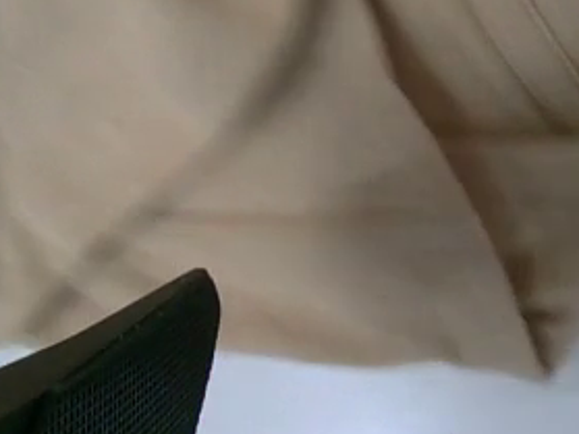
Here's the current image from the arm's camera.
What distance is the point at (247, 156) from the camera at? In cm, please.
about 19.2 centimetres
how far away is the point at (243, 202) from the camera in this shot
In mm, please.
about 202 millimetres
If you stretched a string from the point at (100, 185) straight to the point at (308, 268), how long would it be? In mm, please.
about 56 millimetres
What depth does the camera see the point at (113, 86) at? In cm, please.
about 19.2 centimetres
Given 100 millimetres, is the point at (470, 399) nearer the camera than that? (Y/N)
N
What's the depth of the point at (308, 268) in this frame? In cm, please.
about 20.9 centimetres
